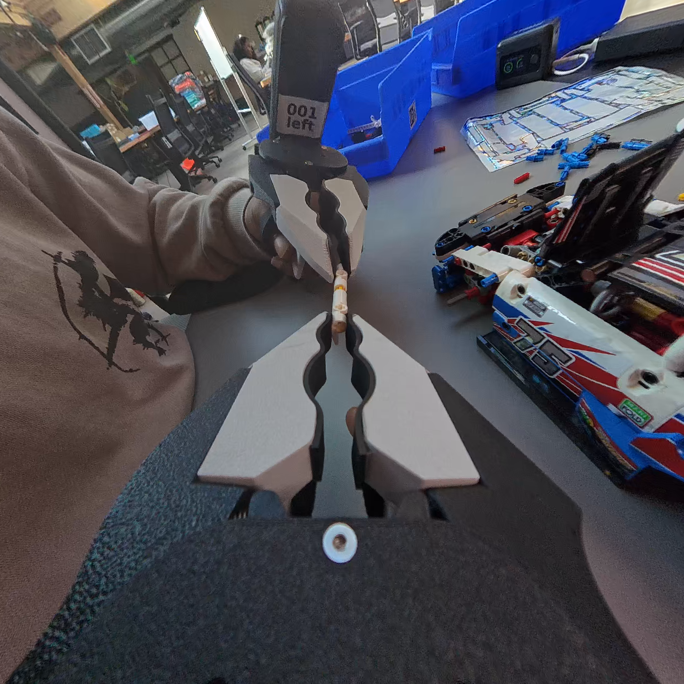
(1) In this picture, how far from the camera is the spot at (279, 350)? [centimeters]
Solution: 10.5 cm
(2) How far does the camera sit from the spot at (456, 267)? [centimeters]
Solution: 22.4 cm
(3) What's the depth to the spot at (464, 634)? [centimeters]
Solution: 4.0 cm
(4) what is the distance from camera to the spot at (471, 294) minus the distance to the spot at (413, 529)
[centimeters]
Solution: 14.8 cm
(5) How far is the spot at (413, 529) from the spot at (279, 350)? [centimeters]
Solution: 7.1 cm
(6) Can you tell me whether the spot at (461, 123) or the spot at (293, 303) is closer to the camera?
Solution: The spot at (293, 303)
